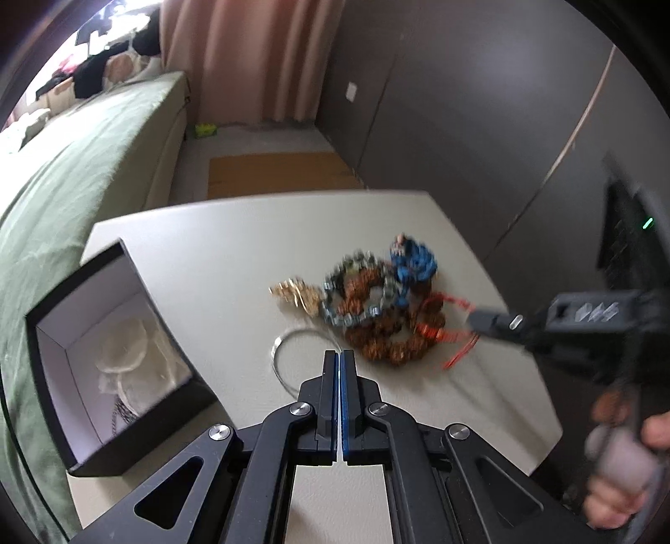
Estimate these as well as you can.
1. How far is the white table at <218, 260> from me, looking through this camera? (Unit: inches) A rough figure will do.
Estimated at 8 inches.
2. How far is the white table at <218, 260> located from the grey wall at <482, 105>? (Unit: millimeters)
Looks like 713 millimeters.
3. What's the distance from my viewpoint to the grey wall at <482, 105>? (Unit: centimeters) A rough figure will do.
Close to 46 centimeters.
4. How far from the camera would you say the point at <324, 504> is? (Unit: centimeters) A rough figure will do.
Approximately 12 centimeters.
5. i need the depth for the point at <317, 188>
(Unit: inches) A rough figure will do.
Around 40 inches.
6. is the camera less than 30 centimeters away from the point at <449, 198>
No.
